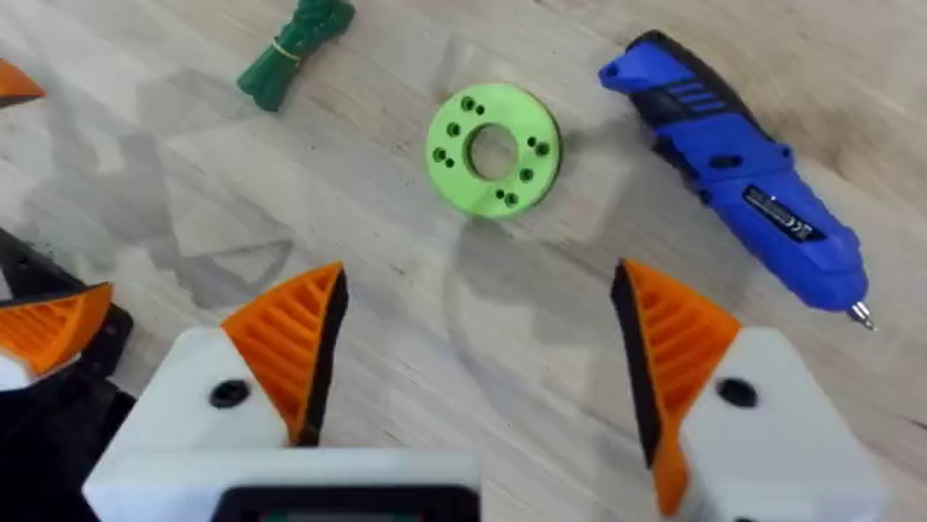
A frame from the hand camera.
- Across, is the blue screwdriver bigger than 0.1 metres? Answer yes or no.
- No.
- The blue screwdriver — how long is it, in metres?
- About 0.202 metres.
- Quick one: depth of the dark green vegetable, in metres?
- About 0.367 metres.
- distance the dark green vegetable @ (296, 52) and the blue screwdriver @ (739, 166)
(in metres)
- About 0.296 metres.
